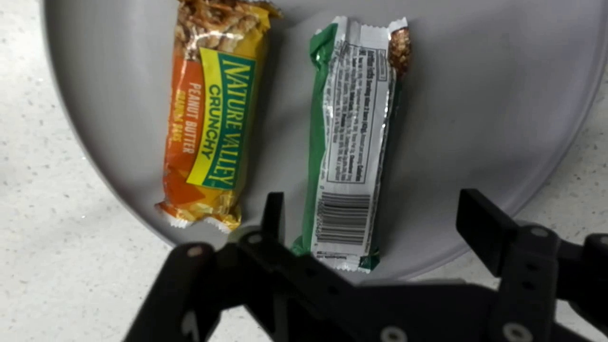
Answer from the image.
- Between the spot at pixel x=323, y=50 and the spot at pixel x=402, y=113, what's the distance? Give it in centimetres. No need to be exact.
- It's about 6 centimetres.
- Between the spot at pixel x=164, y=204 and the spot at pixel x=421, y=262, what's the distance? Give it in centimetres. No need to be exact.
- It's about 15 centimetres.
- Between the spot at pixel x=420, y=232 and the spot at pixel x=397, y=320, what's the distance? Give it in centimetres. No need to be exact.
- It's about 15 centimetres.
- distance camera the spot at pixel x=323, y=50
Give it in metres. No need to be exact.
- 0.16 metres from the camera.
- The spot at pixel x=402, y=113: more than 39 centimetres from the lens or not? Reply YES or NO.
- NO
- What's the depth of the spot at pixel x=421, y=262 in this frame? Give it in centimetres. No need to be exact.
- Estimated at 21 centimetres.
